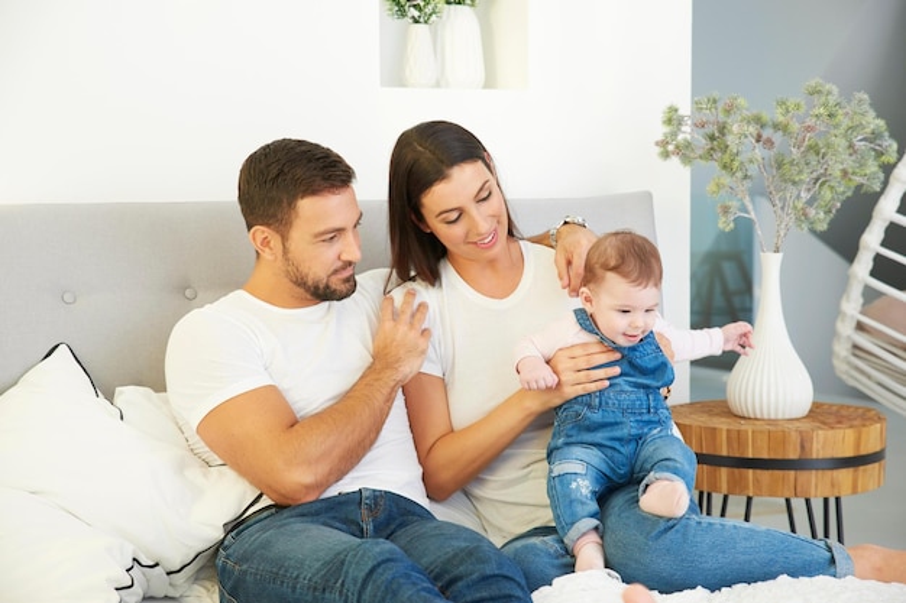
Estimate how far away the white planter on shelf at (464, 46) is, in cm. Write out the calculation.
Edges: (457, 4), (462, 89)
Actual size ≈ 21.3 cm
Apparent size = sqrt((462 - 457)^2 + (89 - 4)^2) = 85 px
Focal length ≈ 1140 px
Depth = focal length * actual size / apparent size = 1140 * 21.3 / 85 = 285.7 cm
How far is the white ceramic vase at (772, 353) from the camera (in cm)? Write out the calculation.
Edges: (770, 251), (769, 420)
Actual size ≈ 38.5 cm
Apparent size = sqrt((770 - 769)^2 + (420 - 251)^2) = 169 px
Depth = focal length * actual size / apparent size = 1140 * 38.5 / 169 = 259.7 cm
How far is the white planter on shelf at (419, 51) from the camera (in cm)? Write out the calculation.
Edges: (422, 23), (419, 88)
Actual size ≈ 16.0 cm
Apparent size = sqrt((422 - 419)^2 + (88 - 23)^2) = 65 px
Depth = focal length * actual size / apparent size = 1140 * 16.0 / 65 = 280.6 cm
